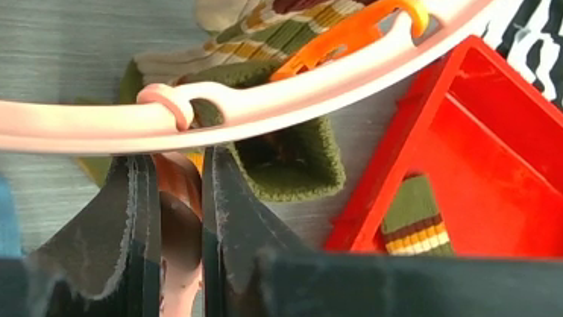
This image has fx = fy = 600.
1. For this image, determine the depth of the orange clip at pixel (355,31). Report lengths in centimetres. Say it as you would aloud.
Fifteen centimetres
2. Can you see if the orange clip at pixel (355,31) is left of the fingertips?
No
